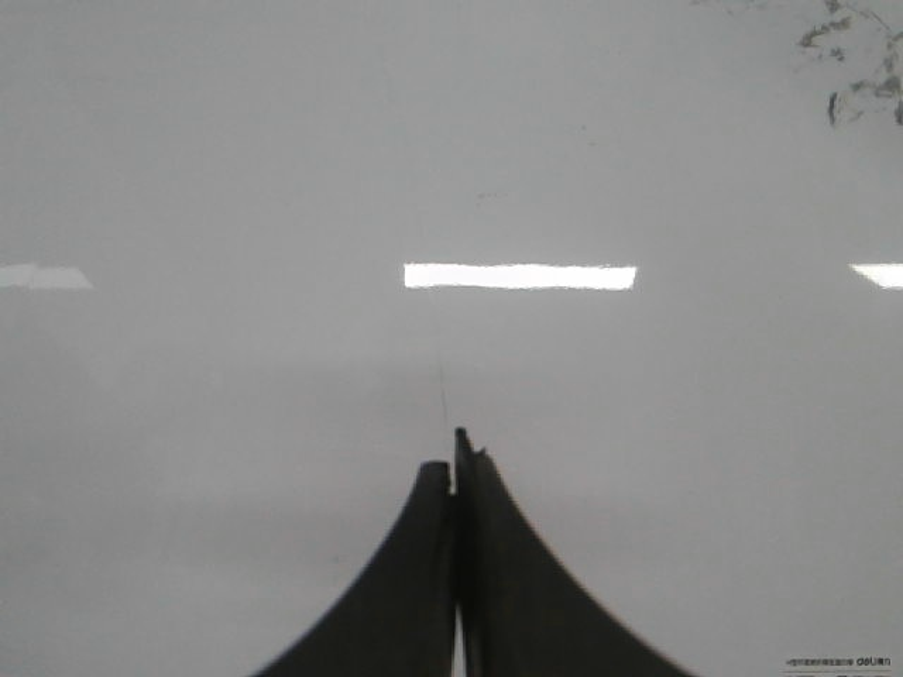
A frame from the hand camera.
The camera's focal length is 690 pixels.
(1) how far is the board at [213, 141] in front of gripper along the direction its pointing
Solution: 0.231 meters
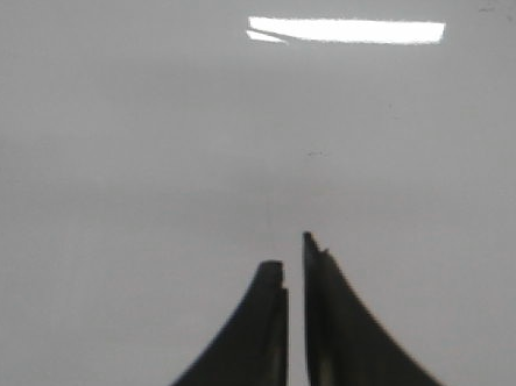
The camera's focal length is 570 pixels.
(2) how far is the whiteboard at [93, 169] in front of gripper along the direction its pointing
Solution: 0.222 meters
